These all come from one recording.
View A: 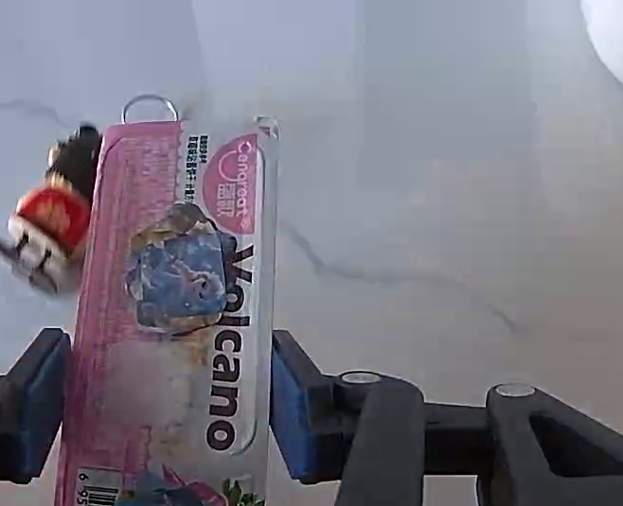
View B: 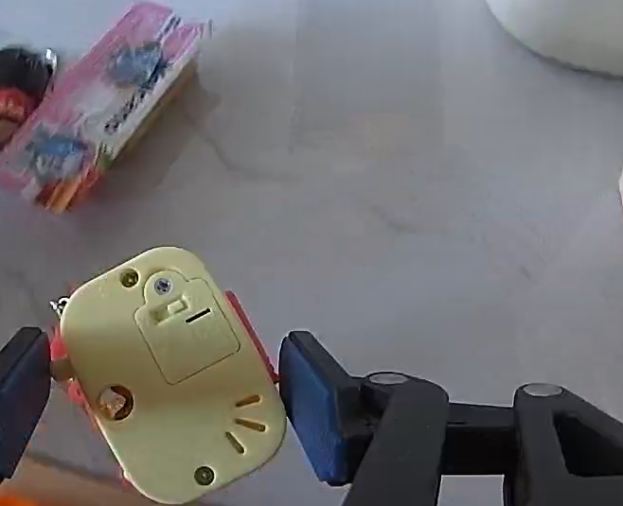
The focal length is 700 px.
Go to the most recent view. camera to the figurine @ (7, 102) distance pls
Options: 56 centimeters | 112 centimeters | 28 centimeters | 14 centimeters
28 centimeters
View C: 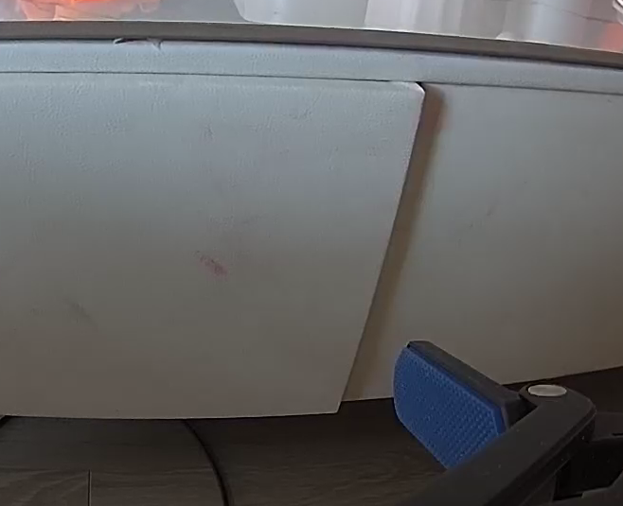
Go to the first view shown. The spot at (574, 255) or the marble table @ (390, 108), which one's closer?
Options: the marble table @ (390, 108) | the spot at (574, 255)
the spot at (574, 255)
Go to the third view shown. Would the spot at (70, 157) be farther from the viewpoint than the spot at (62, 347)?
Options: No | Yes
No
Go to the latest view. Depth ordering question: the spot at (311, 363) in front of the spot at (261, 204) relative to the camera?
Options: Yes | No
No
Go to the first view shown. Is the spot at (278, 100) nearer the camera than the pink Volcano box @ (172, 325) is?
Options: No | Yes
No
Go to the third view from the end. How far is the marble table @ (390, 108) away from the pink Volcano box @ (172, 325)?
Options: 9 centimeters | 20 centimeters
20 centimeters
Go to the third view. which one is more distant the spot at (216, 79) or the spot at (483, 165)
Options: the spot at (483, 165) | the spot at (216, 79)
the spot at (483, 165)
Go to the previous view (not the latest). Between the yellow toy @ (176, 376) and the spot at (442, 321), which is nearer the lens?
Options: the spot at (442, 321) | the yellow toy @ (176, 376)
the yellow toy @ (176, 376)
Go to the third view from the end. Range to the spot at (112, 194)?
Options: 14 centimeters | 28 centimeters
14 centimeters
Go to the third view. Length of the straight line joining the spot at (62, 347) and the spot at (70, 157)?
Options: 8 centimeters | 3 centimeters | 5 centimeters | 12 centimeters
12 centimeters
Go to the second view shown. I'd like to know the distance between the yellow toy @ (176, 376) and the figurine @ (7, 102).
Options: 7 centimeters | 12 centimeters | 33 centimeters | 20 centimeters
20 centimeters
